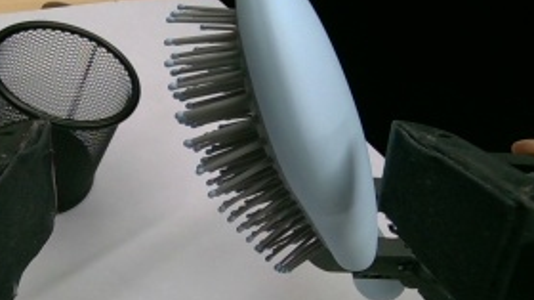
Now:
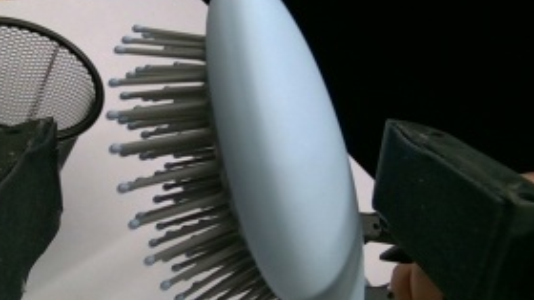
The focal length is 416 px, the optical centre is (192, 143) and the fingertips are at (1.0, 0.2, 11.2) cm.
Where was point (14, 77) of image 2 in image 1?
[59, 74]
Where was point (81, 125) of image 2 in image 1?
[121, 114]
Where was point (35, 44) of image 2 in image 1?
[76, 45]
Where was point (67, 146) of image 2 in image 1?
[109, 134]
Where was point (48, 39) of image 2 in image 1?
[87, 39]
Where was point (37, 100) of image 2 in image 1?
[79, 93]
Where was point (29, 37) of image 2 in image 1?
[70, 38]
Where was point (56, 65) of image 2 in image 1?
[94, 64]
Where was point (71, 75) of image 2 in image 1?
[108, 71]
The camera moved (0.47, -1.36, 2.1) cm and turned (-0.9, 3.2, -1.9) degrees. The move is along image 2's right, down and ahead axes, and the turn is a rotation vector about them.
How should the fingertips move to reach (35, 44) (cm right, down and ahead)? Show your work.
Match in image 1: (76, 45)
Lens distortion: small
Without the rotation = (76, 45) rotated by (0.9, -3.2, 1.9) degrees = (54, 32)
Shift in x = 54 - 35 = 19 px
Pixels from centre = 54 - 192 = -138 px
Depth = (focal length · move right - pixels from centre · move ahead) / shift = (416 · 0.47 - (-138) · 2.1) / 19 = (195.52 - (-289.8)) / 19 = 485.32 / 19 = 25.5 cm
Right of the camera = (x - centre x) · depth / focal length = (35 - 192) · 25.5 / 416 = -9.6 cm
Down from the camera = (y - centre y) · depth / focal length = (44 - 143) · 25.5 / 416 = -6.1 cm
From the fingertips = (right, down, depth) - fingertips = (-9.6, -6.1, 25.5) - (1.0, 0.2, 11.2) = (-10.6, -6.3, 14.3) cm
Between the fingers? no
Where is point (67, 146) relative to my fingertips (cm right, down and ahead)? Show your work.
Match in image 1: (109, 134)
Lens distortion: small
Without the rotation = (109, 134) rotated by (0.9, -3.2, 1.9) degrees = (85, 124)
Shift in y = 124 - 146 = -22 px
Pixels from centre = 124 - 143 = -19 px
Depth = (focal length · move down - pixels from centre · move ahead) / shift = (416 · (-1.36) - (-19) · 2.1) / (-22) = (-565.76 - (-39.9)) / (-22) = -525.86 / (-22) = 23.9 cm
Right of the camera = (x - centre x) · depth / focal length = (67 - 192) · 23.9 / 416 = -7.2 cm
Down from the camera = (y - centre y) · depth / focal length = (146 - 143) · 23.9 / 416 = 0.2 cm
From the fingertips = (right, down, depth) - fingertips = (-7.2, 0.2, 23.9) - (1.0, 0.2, 11.2) = (-8.2, 0.0, 12.7) cm
Between the fingers? no
